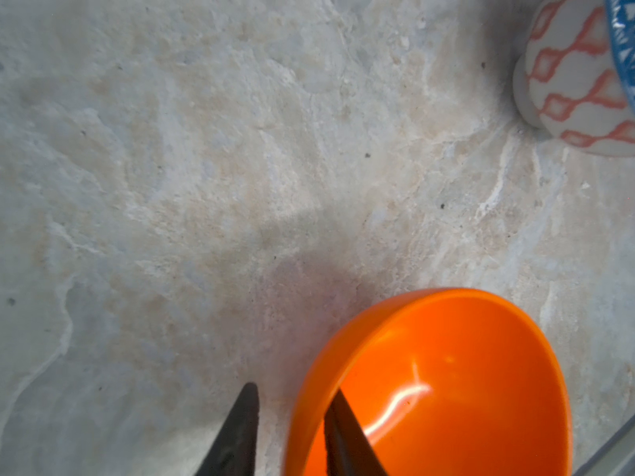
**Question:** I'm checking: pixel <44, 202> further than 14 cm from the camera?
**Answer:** no

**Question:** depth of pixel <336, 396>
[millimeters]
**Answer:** 83

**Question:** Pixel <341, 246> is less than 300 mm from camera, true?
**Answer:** yes

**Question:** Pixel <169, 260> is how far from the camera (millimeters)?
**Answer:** 104

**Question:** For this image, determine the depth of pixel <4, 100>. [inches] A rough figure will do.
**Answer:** 3

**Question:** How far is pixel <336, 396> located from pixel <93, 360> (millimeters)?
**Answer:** 92

